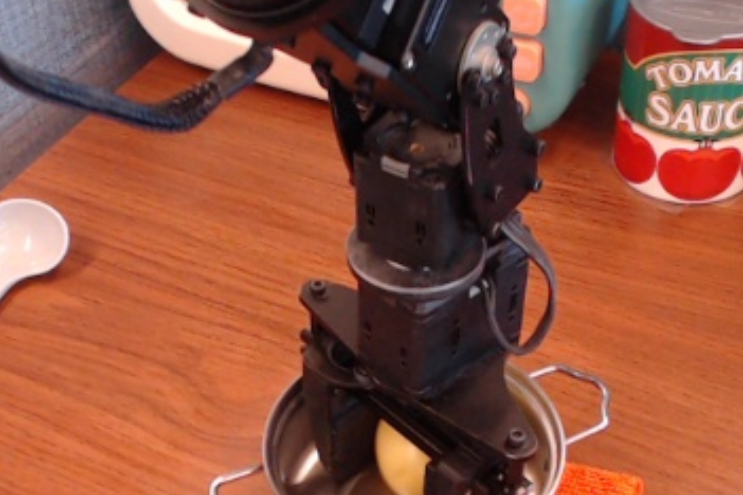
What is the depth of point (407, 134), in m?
0.346
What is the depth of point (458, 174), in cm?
33.9
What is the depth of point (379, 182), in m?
0.346
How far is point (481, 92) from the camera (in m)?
0.313
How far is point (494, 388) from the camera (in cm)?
39.1
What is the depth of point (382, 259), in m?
0.362
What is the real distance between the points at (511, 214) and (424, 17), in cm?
8.6
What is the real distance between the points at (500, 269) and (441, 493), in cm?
7.0
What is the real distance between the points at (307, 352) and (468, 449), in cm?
7.0
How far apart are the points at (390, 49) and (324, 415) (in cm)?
16.6
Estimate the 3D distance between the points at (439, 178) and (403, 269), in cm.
3.4
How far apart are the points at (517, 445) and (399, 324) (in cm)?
4.9
